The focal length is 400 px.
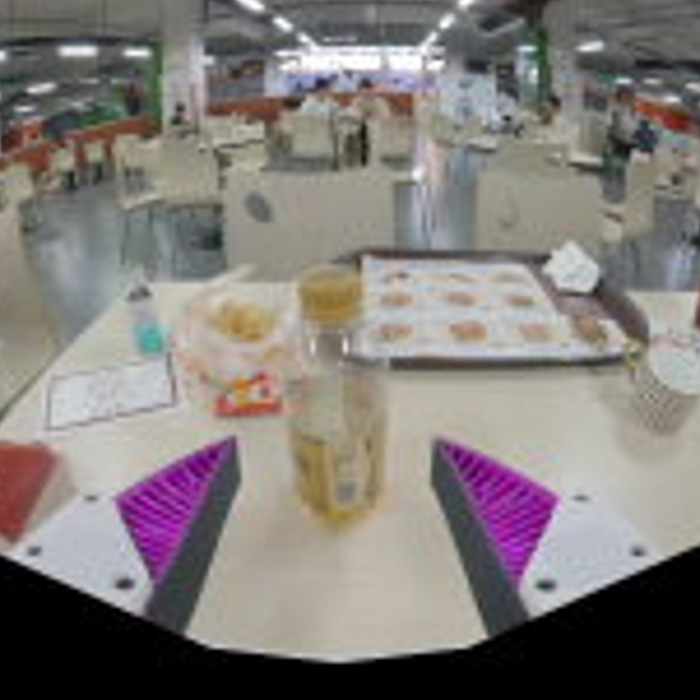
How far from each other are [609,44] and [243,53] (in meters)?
6.991

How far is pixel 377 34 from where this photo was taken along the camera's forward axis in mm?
5885

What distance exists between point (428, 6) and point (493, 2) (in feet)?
4.092

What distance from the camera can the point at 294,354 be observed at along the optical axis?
0.656 feet

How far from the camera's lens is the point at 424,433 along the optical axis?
345mm

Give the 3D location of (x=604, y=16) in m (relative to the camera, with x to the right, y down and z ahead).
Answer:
(4.358, -5.240, 3.767)

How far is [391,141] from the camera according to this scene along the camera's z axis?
3.539 metres

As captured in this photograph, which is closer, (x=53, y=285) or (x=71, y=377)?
(x=71, y=377)

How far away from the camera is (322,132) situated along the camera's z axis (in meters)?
3.410

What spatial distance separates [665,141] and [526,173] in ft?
16.429

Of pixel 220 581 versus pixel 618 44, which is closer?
pixel 220 581

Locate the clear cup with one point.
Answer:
(336,428)

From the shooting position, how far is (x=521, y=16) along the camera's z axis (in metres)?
4.498

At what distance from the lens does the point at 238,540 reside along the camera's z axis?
0.258 meters

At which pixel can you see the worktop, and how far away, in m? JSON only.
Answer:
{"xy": [331, 604], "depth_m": 0.219}

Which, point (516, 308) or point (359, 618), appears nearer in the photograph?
point (359, 618)

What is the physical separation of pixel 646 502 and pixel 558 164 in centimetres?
165.2

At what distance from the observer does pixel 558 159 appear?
4.722ft

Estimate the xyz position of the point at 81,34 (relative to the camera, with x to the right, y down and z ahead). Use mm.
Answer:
(-4436, -4912, 3834)
